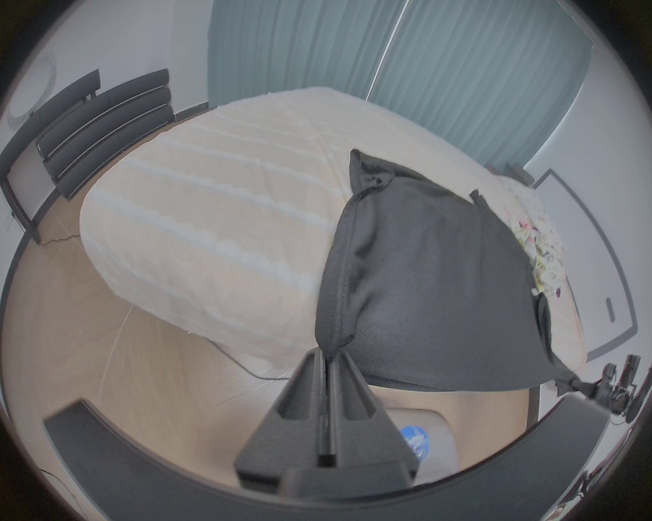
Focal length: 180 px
Question: Tell me the distance from the camera to point (446, 345). Report lengths in centimeters. Leave out the unit.
Answer: 16

Question: Tell me the distance from the camera to point (342, 194). Report lengths in centimeters. Leave out the unit.
Answer: 25

Question: Tell me the distance from the camera to point (246, 243). Report lengths in centimeters. Leave out the unit.
Answer: 17

